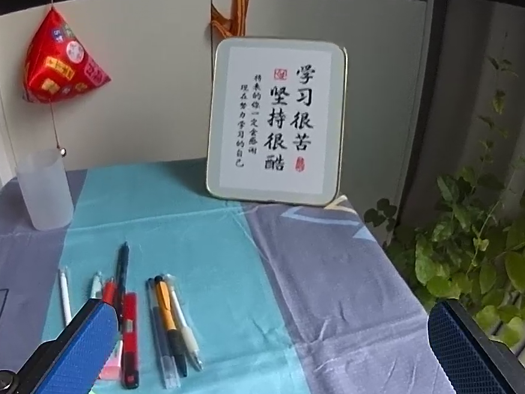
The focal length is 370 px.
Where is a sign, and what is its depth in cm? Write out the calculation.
Pixel: (278, 92)
Opposite edges: (271, 201), (281, 39)
Size in pixels = √((281 - 271)² + (201 - 39)²) = 162 px
Physical size ≈ 23.8 cm
Distance from the camera = focal length · physical size / size in pixels = 370 · 23.8 / 162 = 54.4 cm
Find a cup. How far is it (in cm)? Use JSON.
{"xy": [41, 174], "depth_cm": 41.3}
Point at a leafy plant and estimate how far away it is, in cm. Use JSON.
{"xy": [482, 255], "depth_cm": 58.3}
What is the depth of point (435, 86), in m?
0.909
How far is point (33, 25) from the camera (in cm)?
62.3
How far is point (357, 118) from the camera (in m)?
0.912
